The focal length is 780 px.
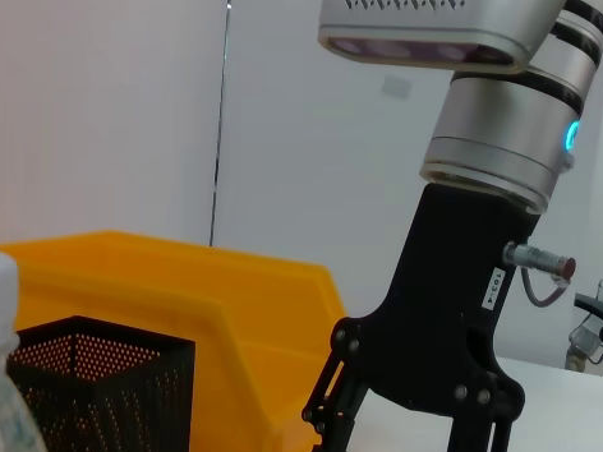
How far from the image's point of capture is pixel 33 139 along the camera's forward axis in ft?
2.003

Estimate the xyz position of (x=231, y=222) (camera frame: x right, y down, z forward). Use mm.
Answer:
(-79, -4, 883)

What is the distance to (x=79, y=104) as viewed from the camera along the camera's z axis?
0.654 metres

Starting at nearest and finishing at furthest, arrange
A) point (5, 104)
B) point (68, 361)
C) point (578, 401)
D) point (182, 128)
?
point (68, 361) < point (5, 104) < point (578, 401) < point (182, 128)

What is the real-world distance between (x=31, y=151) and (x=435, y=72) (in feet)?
1.322

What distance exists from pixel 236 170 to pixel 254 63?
119 millimetres

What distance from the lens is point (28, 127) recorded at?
604 millimetres

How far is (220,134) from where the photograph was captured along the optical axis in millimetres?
875

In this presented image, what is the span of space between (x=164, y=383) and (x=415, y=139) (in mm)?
531

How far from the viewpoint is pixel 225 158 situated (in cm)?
87.7

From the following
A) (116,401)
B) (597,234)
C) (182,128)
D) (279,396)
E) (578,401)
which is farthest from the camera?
(597,234)

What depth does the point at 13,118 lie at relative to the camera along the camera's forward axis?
1.933ft

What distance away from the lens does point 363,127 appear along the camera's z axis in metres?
0.823

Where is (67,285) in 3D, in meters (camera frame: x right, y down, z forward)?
(-0.130, 0.033, 0.430)

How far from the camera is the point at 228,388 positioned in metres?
0.394

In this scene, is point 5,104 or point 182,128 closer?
point 5,104

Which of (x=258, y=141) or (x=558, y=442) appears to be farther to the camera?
(x=258, y=141)

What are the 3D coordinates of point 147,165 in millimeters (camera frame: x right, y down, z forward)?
(-149, -59, 754)

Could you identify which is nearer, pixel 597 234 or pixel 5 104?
pixel 5 104

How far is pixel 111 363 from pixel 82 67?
35.3 cm

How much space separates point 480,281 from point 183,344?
13.6 cm

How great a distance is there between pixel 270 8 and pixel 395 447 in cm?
50.6

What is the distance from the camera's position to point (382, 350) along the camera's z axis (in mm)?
322
